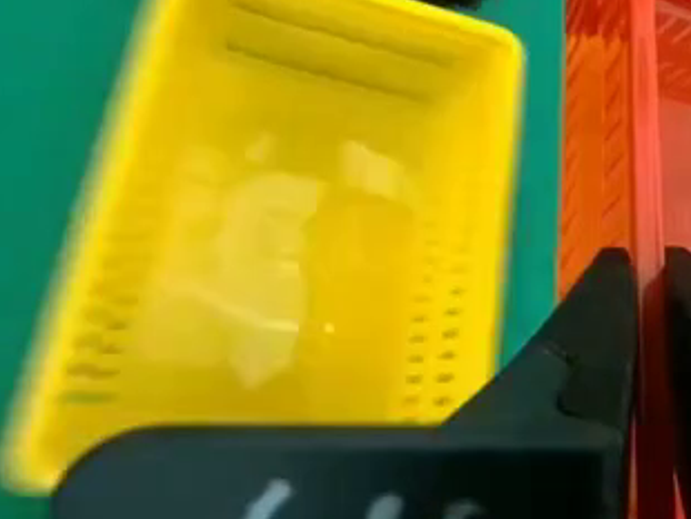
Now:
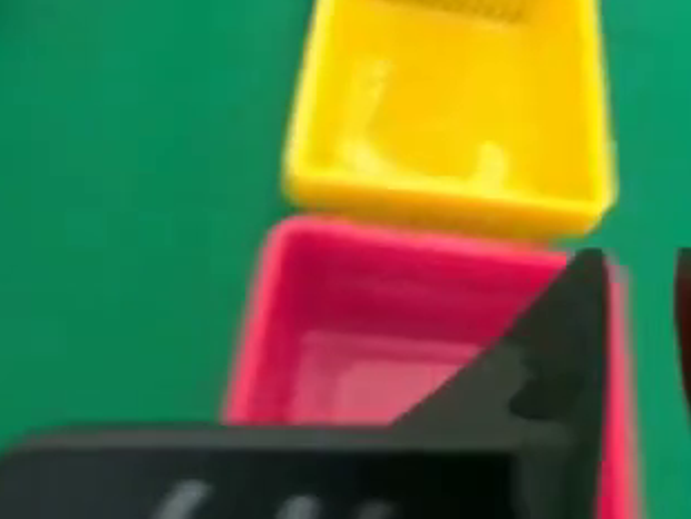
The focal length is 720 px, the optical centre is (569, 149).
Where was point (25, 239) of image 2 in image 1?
out of view
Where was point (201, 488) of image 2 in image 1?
on the gripper
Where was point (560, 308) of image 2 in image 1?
on the gripper
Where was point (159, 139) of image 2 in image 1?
out of view
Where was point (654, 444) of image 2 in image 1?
out of view
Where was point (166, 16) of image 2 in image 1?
out of view
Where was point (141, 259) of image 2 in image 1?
out of view
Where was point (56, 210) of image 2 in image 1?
out of view
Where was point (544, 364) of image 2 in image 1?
on the gripper
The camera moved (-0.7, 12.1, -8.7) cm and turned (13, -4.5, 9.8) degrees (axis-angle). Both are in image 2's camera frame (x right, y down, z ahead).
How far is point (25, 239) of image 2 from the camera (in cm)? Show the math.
Same point in image 1: out of view, so can't triangulate
Estimated depth ≈ 26.1 cm
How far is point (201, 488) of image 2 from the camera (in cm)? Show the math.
Same point in image 1: it moves with the camera, so can't triangulate
Estimated depth ≈ 3.5 cm
